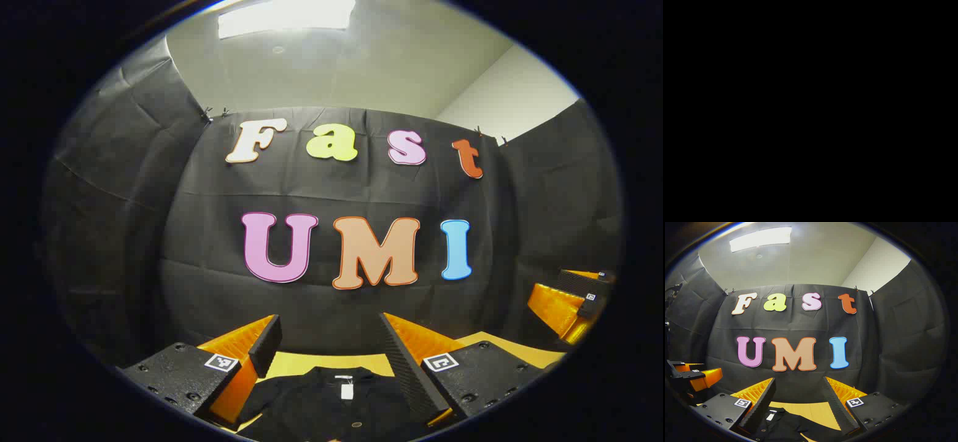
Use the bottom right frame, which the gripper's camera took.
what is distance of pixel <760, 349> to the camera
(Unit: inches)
29.3 inches

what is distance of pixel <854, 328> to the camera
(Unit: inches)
36.1 inches

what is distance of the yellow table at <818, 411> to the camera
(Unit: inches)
19.9 inches

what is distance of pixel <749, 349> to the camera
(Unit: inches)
28.6 inches

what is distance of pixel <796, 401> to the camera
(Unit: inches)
25.2 inches

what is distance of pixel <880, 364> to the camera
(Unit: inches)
32.0 inches

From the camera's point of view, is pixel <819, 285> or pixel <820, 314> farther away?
pixel <819, 285>

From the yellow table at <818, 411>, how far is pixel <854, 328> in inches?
34.3 inches

